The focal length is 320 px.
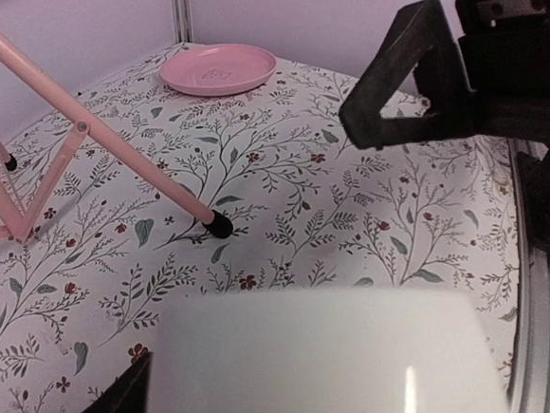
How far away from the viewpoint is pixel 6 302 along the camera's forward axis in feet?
0.726

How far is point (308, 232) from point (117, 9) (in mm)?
582

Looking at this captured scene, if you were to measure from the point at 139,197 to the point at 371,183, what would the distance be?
25.0 cm

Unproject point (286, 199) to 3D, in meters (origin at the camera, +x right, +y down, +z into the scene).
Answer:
(0.012, -0.007, 0.324)

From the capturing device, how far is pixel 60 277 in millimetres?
247

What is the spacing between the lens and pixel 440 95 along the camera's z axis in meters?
0.125

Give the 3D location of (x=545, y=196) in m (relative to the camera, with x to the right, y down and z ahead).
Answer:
(0.349, -0.014, 0.317)

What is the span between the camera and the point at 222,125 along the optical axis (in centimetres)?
41.6

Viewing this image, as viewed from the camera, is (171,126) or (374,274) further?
(171,126)

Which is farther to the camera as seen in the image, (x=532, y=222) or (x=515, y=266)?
(x=532, y=222)

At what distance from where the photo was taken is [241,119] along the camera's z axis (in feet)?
1.406

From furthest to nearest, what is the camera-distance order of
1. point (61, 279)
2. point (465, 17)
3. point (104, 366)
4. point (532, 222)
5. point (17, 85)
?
point (17, 85)
point (532, 222)
point (61, 279)
point (104, 366)
point (465, 17)

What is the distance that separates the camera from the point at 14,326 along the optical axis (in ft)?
0.680

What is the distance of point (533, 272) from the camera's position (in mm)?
264

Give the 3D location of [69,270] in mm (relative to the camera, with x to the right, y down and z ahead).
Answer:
(-189, 59, 253)

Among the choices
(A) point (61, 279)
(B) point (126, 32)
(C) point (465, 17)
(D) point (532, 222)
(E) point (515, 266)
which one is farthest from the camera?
(B) point (126, 32)

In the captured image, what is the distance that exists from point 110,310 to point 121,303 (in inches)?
0.46

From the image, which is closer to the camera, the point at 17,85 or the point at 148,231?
the point at 148,231

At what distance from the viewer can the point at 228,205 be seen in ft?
1.037

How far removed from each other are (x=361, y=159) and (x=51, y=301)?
1.188 ft

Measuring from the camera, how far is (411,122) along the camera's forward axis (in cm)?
11.2

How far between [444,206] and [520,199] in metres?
0.134

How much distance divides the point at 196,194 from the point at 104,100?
0.988 ft
